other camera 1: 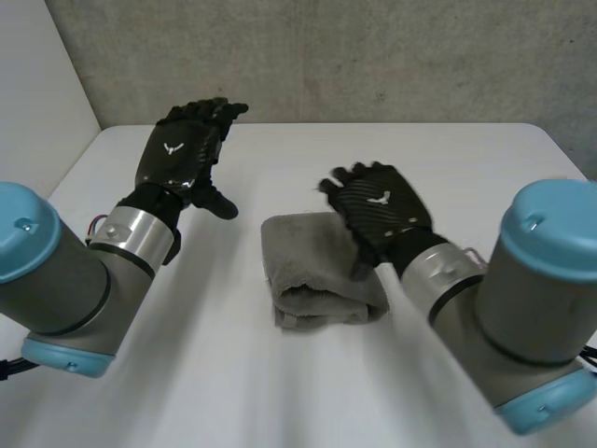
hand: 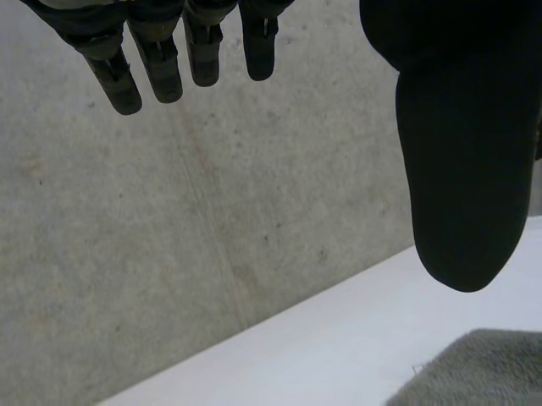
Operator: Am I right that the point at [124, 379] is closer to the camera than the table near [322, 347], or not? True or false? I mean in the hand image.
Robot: false
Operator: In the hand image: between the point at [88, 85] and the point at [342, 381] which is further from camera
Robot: point at [88, 85]
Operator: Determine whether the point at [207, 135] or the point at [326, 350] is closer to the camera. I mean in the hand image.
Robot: point at [326, 350]
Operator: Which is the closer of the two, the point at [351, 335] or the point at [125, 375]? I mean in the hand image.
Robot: point at [351, 335]
